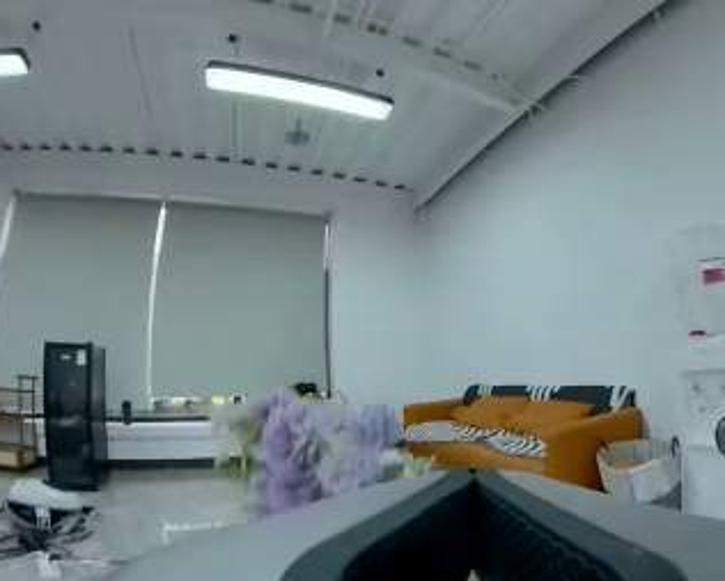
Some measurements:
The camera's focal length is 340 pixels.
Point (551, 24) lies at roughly 62.9 inches from the camera.
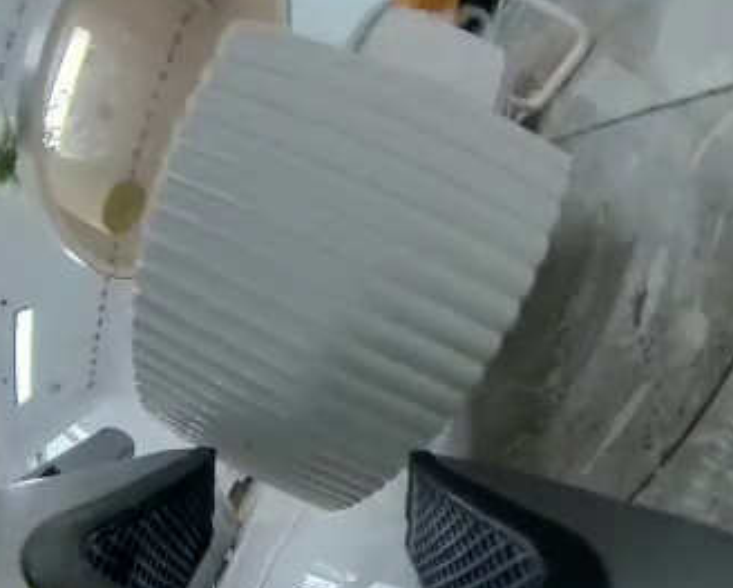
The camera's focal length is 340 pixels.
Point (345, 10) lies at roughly 90.0 inches from the camera.
